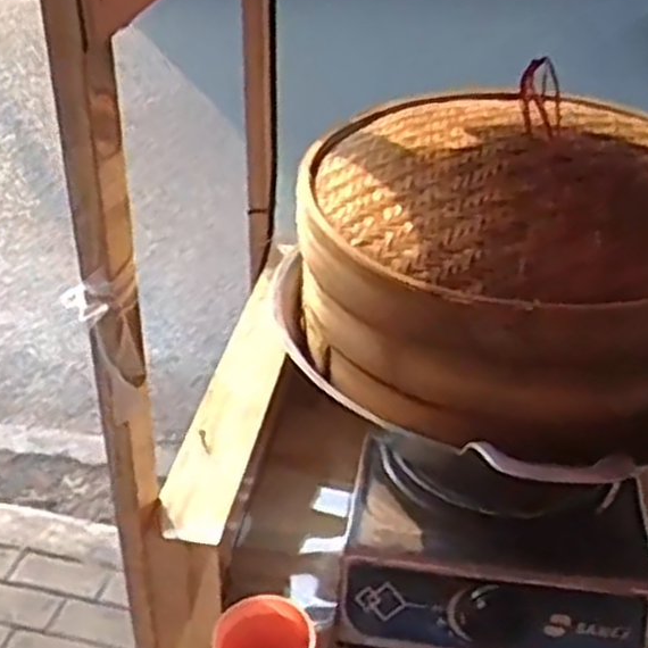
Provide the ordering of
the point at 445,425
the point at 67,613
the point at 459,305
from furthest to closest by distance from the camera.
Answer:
the point at 67,613 > the point at 445,425 > the point at 459,305

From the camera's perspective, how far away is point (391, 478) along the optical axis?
0.86 m

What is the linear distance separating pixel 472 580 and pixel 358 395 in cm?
19.4

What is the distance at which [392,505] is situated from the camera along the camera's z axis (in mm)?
823

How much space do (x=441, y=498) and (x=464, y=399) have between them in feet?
0.63

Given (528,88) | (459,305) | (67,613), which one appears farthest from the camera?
(67,613)

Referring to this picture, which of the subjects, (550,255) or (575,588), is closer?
(550,255)

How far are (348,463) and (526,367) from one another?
1.312 feet

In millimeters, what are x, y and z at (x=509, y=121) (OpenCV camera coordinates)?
(159, -172, 806)

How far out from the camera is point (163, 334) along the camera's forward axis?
275.9 cm

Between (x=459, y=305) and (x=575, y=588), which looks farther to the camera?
(x=575, y=588)

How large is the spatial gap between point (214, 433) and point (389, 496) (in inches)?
7.02

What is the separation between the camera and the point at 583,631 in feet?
2.46

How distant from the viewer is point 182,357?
2.77 m

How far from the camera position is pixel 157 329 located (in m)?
2.75

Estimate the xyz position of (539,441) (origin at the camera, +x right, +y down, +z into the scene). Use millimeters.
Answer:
(163, 90, 686)

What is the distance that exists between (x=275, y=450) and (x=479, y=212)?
1.444 feet

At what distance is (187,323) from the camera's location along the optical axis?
2796 millimetres

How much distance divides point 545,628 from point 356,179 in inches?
16.13

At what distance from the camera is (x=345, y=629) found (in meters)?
0.78

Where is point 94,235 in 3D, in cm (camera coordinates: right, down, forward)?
(-14.1, -5.3, 56.3)

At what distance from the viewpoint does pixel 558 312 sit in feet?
2.01

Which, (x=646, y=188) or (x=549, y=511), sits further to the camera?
(x=549, y=511)
